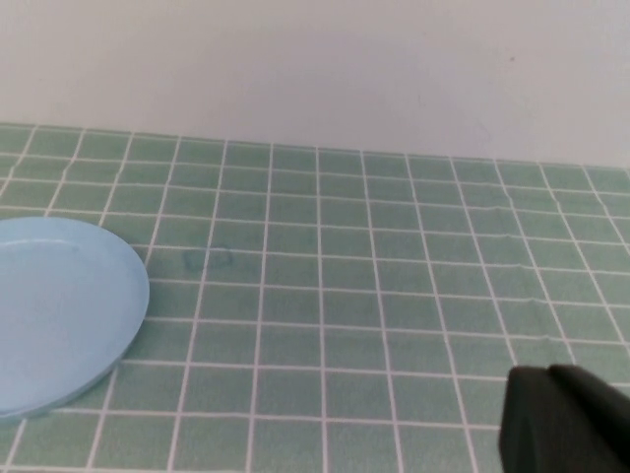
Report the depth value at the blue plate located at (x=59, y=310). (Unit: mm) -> Close to 446 mm.
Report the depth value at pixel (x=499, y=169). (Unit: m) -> I'd say 0.638 m.
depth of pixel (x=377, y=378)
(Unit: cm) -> Roughly 42.8 cm from the viewpoint.
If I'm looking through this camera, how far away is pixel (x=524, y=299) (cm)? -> Estimated at 50.0 cm.
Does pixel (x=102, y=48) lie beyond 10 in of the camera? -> yes
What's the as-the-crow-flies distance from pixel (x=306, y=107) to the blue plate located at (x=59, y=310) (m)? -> 0.308 m or so.
